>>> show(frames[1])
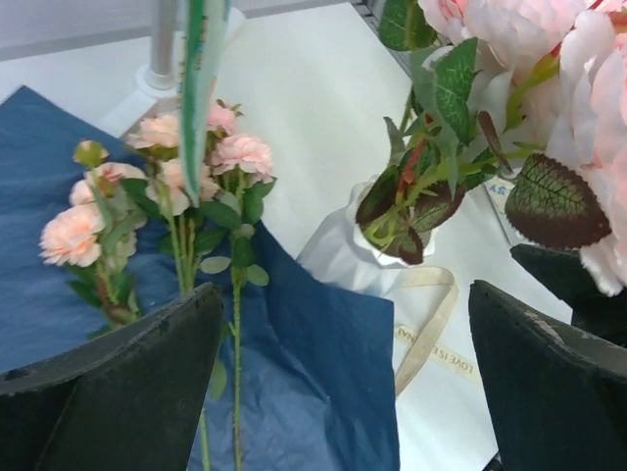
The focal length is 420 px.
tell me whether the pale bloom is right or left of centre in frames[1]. left
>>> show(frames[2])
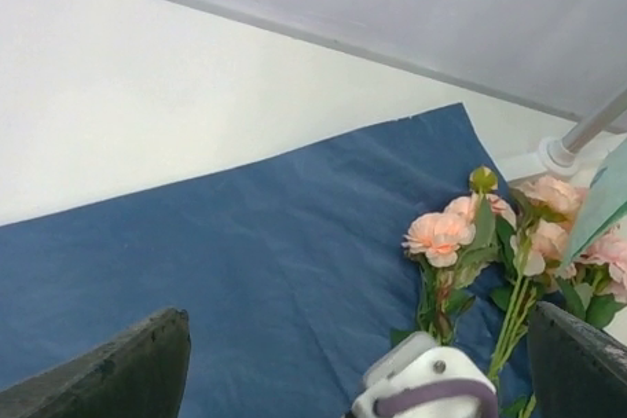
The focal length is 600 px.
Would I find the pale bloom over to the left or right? right
